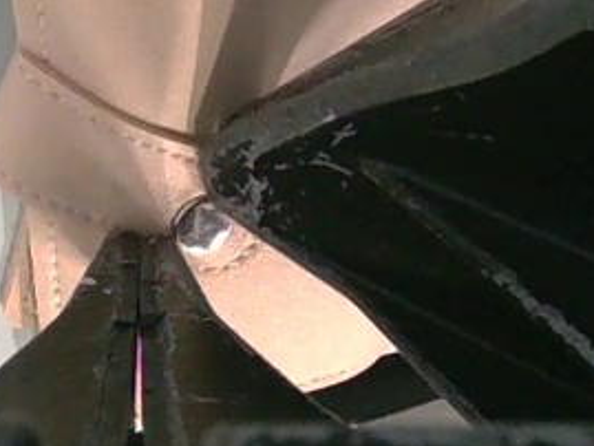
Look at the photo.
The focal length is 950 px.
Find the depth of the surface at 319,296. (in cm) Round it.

18 cm

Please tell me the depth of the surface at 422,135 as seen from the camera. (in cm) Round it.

11 cm

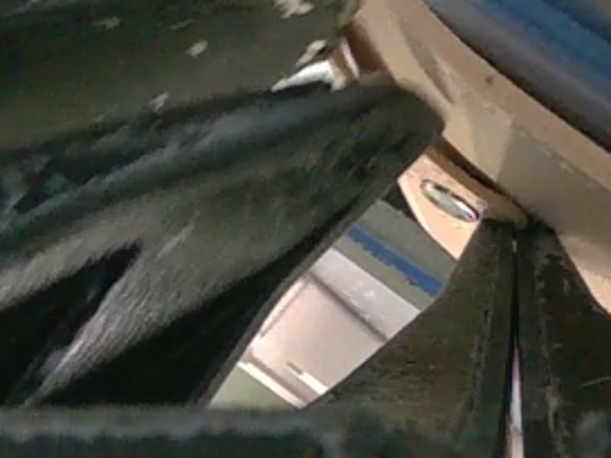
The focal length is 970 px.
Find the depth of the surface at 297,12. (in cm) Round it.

11 cm

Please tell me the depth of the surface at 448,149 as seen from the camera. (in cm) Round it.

12 cm

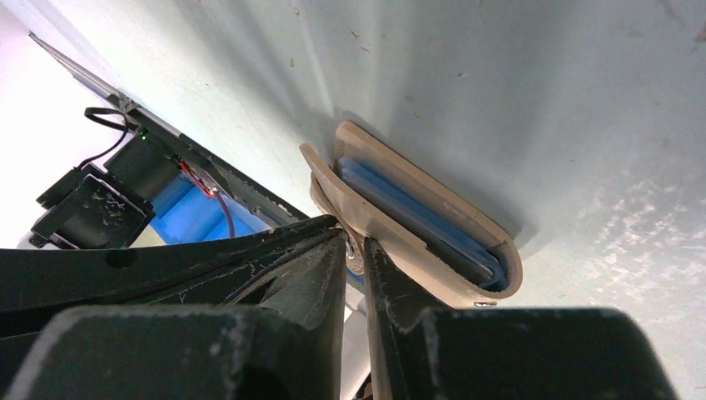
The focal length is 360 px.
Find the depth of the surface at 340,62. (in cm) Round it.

9 cm

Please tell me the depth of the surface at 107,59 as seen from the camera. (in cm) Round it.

27 cm

